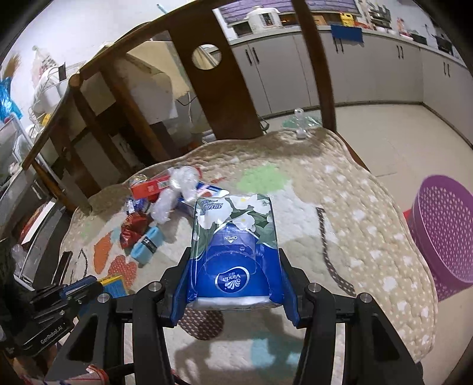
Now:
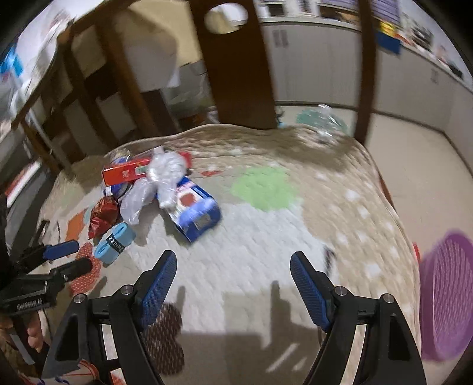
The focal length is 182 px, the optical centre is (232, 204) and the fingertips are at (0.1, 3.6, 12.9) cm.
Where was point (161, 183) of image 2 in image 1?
[183, 188]
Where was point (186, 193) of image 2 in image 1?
[204, 192]
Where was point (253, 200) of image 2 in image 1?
[254, 190]
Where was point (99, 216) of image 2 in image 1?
[130, 228]
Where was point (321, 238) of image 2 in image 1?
[311, 202]
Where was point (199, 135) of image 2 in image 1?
[202, 152]
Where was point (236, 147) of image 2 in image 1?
[233, 156]
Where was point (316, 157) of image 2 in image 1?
[297, 150]
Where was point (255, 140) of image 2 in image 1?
[248, 148]
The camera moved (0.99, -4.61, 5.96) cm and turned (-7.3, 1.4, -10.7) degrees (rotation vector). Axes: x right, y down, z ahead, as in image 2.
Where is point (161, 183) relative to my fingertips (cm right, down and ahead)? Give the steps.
Same point in image 1: (183, 188)
Lens distortion: small
Corrected for the turn = (183, 188) rotated by (7.3, -1.4, 10.7) degrees = (183, 155)
Shift in y = 155 - 183 = -28 px
Pixels from centre = 155 - 204 = -49 px
Depth = (focal length · move down - pixels from centre · move ahead) / shift = (182 · (-4.61) - (-49) · 5.96) / (-28) = (-839.02 - (-292.04)) / (-28) = -546.98 / (-28) = 19.5 cm
Right of the camera ≈ -8.1 cm
Down from the camera ≈ -2.4 cm
From the fingertips = (right, down, depth) - fingertips = (-8.1, -2.4, 19.5) - (0.1, 3.6, 12.9) = (-8.2, -6.0, 6.6) cm
Would the fingertips close on that exact spot? no
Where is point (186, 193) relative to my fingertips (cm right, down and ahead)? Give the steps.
Same point in image 1: (204, 192)
Lens distortion: small
Corrected for the turn = (204, 192) rotated by (7.3, -1.4, 10.7) degrees = (204, 163)
Shift in y = 163 - 193 = -30 px
Pixels from centre = 163 - 204 = -41 px
Depth = (focal length · move down - pixels from centre · move ahead) / shift = (182 · (-4.61) - (-41) · 5.96) / (-30) = (-839.02 - (-244.36)) / (-30) = -594.66 / (-30) = 19.8 cm
Right of the camera = (x - centre x) · depth / focal length = (186 - 232) · 19.8 / 182 = -5.0 cm
Down from the camera = (y - centre y) · depth / focal length = (193 - 204) · 19.8 / 182 = -1.2 cm
From the fingertips = (right, down, depth) - fingertips = (-5.0, -1.2, 19.8) - (0.1, 3.6, 12.9) = (-5.1, -4.8, 6.9) cm
Would the fingertips close on that exact spot? no
